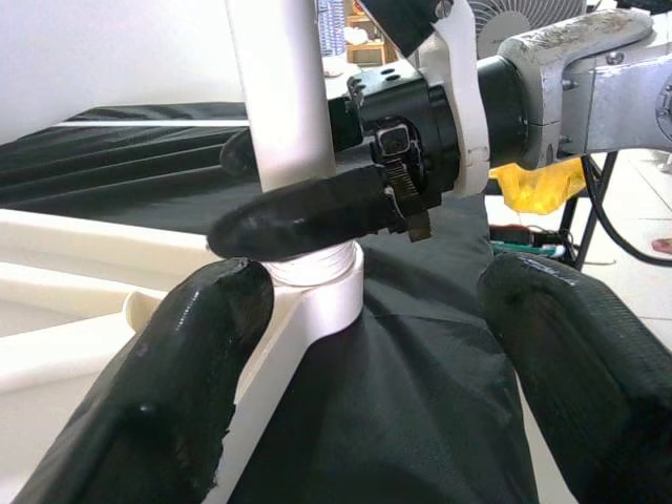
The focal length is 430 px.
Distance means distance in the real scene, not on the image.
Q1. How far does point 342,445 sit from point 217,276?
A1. 13.7 centimeters or so.

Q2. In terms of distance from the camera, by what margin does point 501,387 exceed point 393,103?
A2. Just about 4.9 centimeters.

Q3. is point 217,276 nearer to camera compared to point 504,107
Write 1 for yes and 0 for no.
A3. 1

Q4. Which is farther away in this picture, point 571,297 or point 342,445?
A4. I think point 342,445.

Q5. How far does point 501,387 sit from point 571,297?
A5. About 15.7 centimeters.

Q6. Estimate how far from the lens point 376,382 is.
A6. It's about 21.8 centimeters away.

